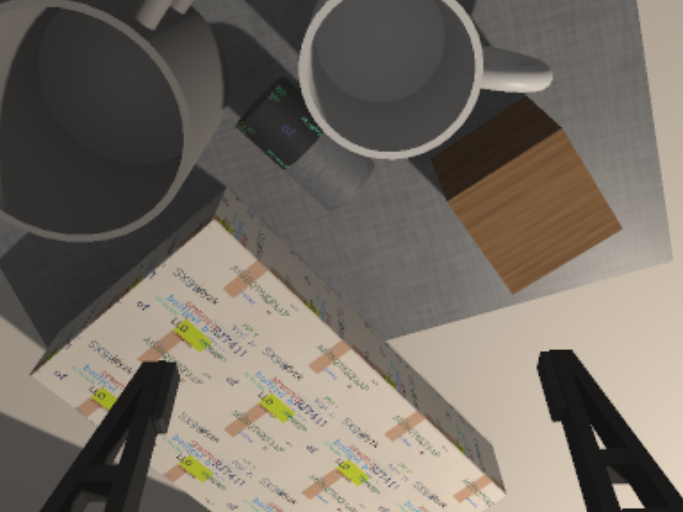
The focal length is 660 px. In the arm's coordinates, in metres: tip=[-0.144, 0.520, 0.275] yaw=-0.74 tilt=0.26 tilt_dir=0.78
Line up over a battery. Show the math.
Battery: at (304, 147)
Spot straight below the gripper: (350, 113)
Offset right in the image ≈ -0.022 m
Offset up in the image ≈ -0.006 m
Image right, in the arm's axes = (cos(yaw), sin(yaw)) = (cos(-0.74), sin(-0.74)) = (0.738, -0.674)
Image up, in the arm's axes = (-sin(yaw), cos(yaw)) = (0.674, 0.738)
Move = offset right * image right + offset up * image up = -0.022 * (0.738, -0.674) + (-0.006) * (0.674, 0.738) = (-0.020, 0.010) m
Goal = tip + move = (-0.144, 0.520) + (-0.020, 0.010) = (-0.164, 0.530) m
Length of the move = sqrt((-0.020)^2 + 0.010^2) = 0.022 m
Already lined up (within 0.02 m)? 0.022 >= 0.02, so no
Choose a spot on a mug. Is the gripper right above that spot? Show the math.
Mug: at (400, 63)
Spot straight below the gripper: (350, 113)
Offset right in the image ≈ 0.025 m
Offset up in the image ≈ 0.026 m
Image right, in the arm's axes = (cos(yaw), sin(yaw)) = (cos(-0.74), sin(-0.74)) = (0.738, -0.674)
Image up, in the arm's axes = (-sin(yaw), cos(yaw)) = (0.674, 0.738)
Move = offset right * image right + offset up * image up = 0.025 * (0.738, -0.674) + 0.026 * (0.674, 0.738) = (0.036, 0.002) m
Goal = tip + move = (-0.144, 0.520) + (0.036, 0.002) = (-0.108, 0.522) m
Length of the move = sqrt(0.036^2 + 0.002^2) = 0.036 m
Lined up (within 0.02 m)? 0.036 >= 0.02, so no
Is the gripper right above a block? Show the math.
Block: at (523, 195)
Spot straight below the gripper: (350, 113)
Offset right in the image ≈ 0.074 m
Offset up in the image ≈ -0.023 m
Image right, in the arm's axes = (cos(yaw), sin(yaw)) = (cos(-0.74), sin(-0.74)) = (0.738, -0.674)
Image up, in the arm's axes = (-sin(yaw), cos(yaw)) = (0.674, 0.738)
Move = offset right * image right + offset up * image up = 0.074 * (0.738, -0.674) + (-0.023) * (0.674, 0.738) = (0.039, -0.067) m
Goal = tip + move = (-0.144, 0.520) + (0.039, -0.067) = (-0.105, 0.453) m
Length of the move = sqrt(0.039^2 + (-0.067)^2) = 0.078 m
Lined up (within 0.02 m)? 0.078 >= 0.02, so no
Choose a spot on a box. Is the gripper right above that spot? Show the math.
Box: at (279, 404)
Spot straight below the gripper: (350, 113)
Offset right in the image ≈ -0.041 m
Offset up in the image ≈ -0.145 m
Image right, in the arm's axes = (cos(yaw), sin(yaw)) = (cos(-0.74), sin(-0.74)) = (0.738, -0.674)
Image up, in the arm's axes = (-sin(yaw), cos(yaw)) = (0.674, 0.738)
Move = offset right * image right + offset up * image up = -0.041 * (0.738, -0.674) + (-0.145) * (0.674, 0.738) = (-0.128, -0.079) m
Goal = tip + move = (-0.144, 0.520) + (-0.128, -0.079) = (-0.272, 0.441) m
Length of the move = sqrt((-0.128)^2 + (-0.079)^2) = 0.150 m
Lined up (within 0.02 m)? 0.150 >= 0.02, so no
